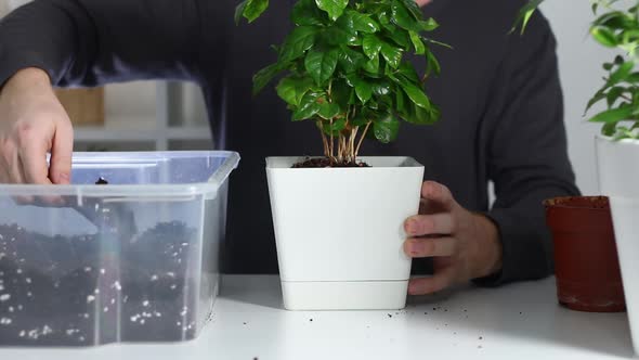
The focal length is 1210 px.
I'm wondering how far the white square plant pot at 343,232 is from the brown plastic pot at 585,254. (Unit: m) Around 0.261 meters
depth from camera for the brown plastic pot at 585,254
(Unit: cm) Around 128.8 centimeters
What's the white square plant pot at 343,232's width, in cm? Around 16.1 centimeters
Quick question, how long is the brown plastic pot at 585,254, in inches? Around 4.9 inches
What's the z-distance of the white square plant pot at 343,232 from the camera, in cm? Around 125.3 centimeters
